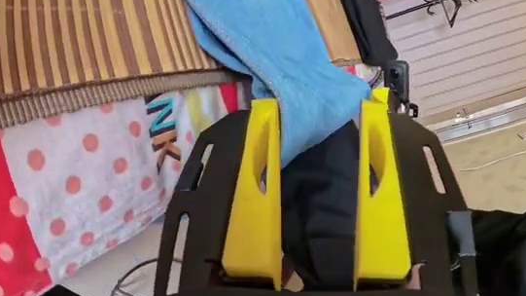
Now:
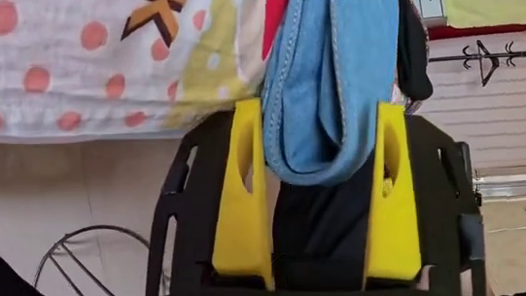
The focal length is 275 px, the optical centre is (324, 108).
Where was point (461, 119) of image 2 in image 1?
[437, 63]
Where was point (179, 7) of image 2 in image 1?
[175, 139]
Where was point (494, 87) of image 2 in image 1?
[462, 25]
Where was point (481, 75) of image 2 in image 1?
[447, 17]
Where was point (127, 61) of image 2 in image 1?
[164, 181]
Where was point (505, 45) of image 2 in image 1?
out of view
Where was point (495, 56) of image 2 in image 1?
out of view
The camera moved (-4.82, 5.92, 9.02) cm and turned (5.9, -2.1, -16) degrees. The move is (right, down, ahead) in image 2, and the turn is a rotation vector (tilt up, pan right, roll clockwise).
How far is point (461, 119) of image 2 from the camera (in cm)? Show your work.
Same point in image 1: (437, 63)
Lens distortion: too large to triangulate
Estimated depth ≈ 249.5 cm
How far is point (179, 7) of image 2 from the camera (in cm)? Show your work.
Same point in image 1: (175, 139)
Lens distortion: too large to triangulate
Estimated depth ≈ 11.1 cm
